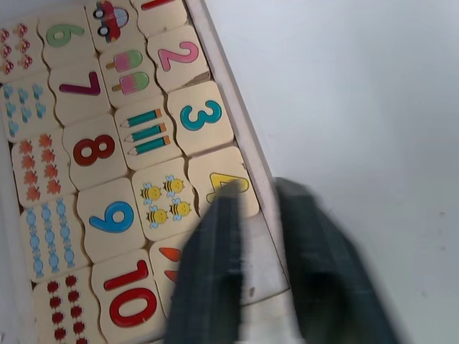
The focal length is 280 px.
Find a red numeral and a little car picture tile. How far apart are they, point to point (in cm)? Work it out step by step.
Red numeral: pixel (82, 160), depth ≈ 13.8 cm
Little car picture tile: pixel (163, 190), depth ≈ 13.3 cm
Gap in the image plane ≈ 4.4 cm
Depth gap = 13.8 - 13.3 = 0.5 cm
Distance = √(gap in the image plane² + depth gap²) = √(4.4² + 0.5²) = 4.4 cm
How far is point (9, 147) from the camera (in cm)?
14.1
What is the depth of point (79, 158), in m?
0.138
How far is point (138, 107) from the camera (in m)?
0.143
